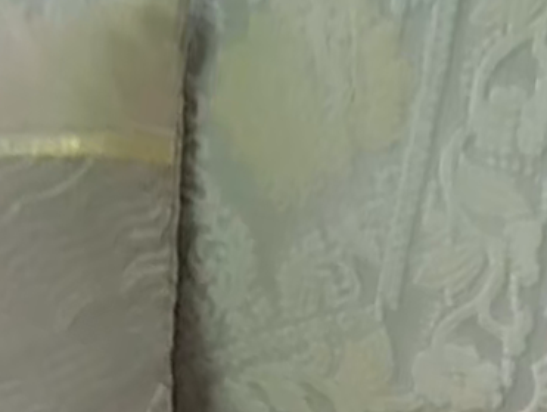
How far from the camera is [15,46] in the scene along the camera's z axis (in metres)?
0.834

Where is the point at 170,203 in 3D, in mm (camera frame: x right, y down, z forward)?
(-76, -2, 818)

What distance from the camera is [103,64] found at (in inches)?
33.03

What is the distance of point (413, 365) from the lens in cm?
78.8

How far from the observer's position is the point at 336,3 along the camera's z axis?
2.666ft

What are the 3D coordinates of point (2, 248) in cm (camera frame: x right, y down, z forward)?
(-19.6, 3.1, 79.1)

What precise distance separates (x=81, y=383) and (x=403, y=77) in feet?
1.014

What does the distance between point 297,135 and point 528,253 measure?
0.187 meters

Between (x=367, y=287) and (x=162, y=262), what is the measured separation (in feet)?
0.492

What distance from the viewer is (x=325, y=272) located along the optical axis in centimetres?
80.8

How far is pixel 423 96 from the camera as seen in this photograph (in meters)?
0.780

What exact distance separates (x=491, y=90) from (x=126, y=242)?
0.273m

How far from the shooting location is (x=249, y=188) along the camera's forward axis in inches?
32.77

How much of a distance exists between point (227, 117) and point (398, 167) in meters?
0.144

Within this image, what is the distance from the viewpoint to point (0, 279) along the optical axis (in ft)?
2.571

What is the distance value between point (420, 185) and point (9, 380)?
1.046 feet

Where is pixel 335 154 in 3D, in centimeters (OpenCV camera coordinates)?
(4.4, -3.6, 80.4)

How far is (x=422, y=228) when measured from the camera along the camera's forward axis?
0.781 metres
